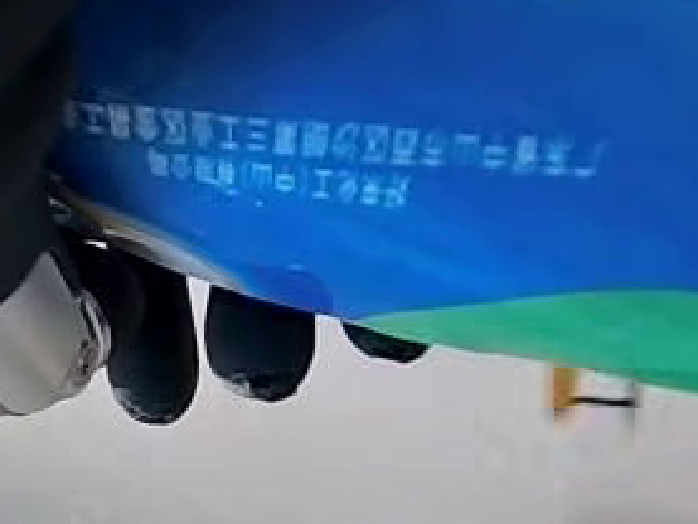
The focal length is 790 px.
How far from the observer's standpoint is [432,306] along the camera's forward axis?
93 millimetres

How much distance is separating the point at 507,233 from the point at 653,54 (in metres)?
0.021

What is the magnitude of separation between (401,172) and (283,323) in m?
0.067

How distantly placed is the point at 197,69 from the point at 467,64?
0.029 meters

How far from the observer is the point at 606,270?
8.8 centimetres

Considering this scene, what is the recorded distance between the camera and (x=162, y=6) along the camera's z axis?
0.090 m

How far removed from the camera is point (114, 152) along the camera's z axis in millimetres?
94

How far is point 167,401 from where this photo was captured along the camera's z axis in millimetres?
149

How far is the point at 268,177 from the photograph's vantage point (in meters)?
0.090

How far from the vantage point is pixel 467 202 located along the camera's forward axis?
8.8cm

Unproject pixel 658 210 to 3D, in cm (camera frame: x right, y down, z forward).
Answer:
(2.9, -0.5, 8.4)

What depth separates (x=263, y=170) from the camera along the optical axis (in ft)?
0.294

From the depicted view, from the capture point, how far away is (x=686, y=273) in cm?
8.5

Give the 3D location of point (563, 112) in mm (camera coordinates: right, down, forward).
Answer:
(20, -14, 85)

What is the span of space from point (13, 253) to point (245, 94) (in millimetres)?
31

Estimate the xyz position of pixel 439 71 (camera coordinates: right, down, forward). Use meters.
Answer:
(0.009, -0.019, 0.087)

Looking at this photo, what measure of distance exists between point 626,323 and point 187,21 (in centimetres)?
5.8
